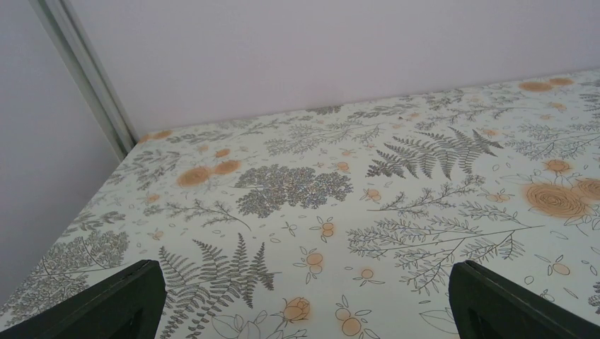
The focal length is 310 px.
1. Work out how far pixel (141, 15) is from the metal corner post at (85, 78). Measure in cm. Round it. Use a full sentence.
Measured point to point, pixel (141, 15) and the metal corner post at (85, 78) are 12 centimeters apart.
2. What's the distance to pixel (182, 202) from the camera position? Measure in cm. Round it. Use a full sentence.
The range from the camera to pixel (182, 202) is 33 centimeters.
3. Need depth of the metal corner post at (85, 78) from the camera. Measure in cm. Round it. Use a full sentence.
The range from the camera to the metal corner post at (85, 78) is 43 centimeters.
